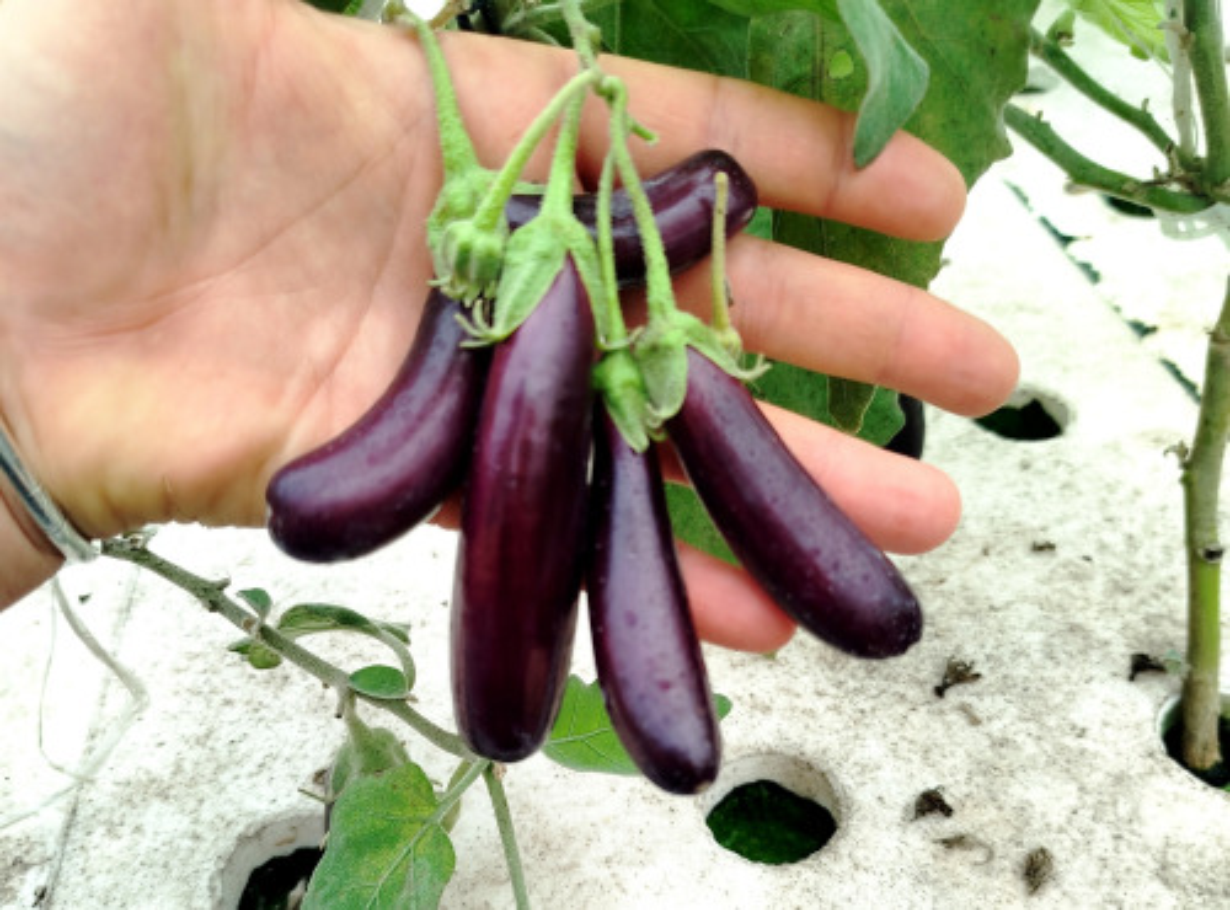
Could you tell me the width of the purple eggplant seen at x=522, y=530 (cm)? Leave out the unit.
1.8
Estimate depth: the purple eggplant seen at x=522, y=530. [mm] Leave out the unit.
303
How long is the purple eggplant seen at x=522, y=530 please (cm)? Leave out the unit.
7.6
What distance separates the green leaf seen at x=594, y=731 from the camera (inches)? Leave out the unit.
14.9
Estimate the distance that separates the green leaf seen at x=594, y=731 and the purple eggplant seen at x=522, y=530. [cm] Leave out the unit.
8.6
